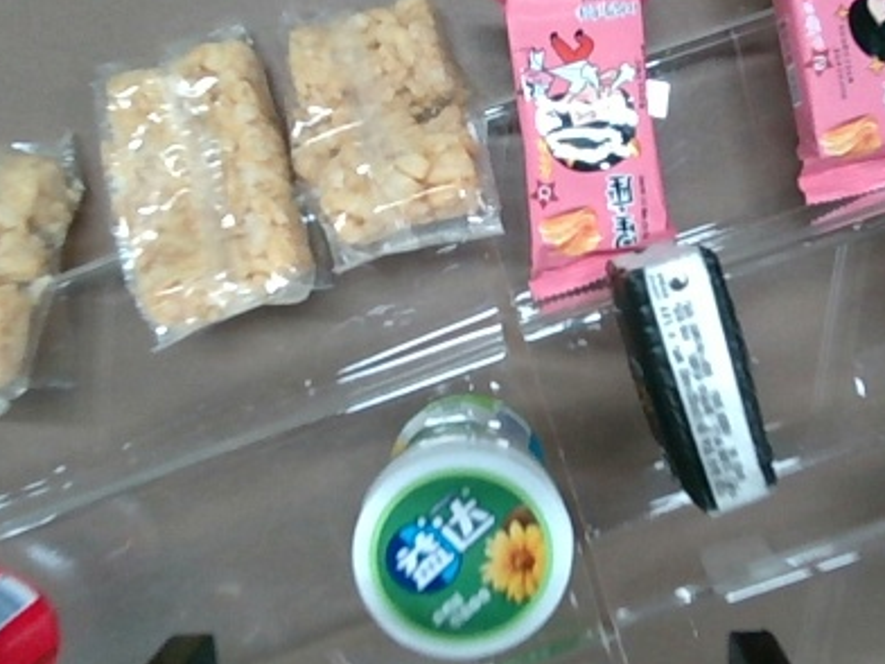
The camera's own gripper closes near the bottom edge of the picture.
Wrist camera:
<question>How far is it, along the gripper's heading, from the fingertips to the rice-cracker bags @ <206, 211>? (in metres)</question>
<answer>0.189 metres.</answer>
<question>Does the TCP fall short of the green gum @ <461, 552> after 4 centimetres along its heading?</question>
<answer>Yes.</answer>
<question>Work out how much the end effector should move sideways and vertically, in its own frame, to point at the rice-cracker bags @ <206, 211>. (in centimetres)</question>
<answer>Left: 11.7 centimetres, then up: 8.0 centimetres.</answer>
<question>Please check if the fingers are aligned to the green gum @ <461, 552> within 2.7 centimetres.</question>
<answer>Yes.</answer>
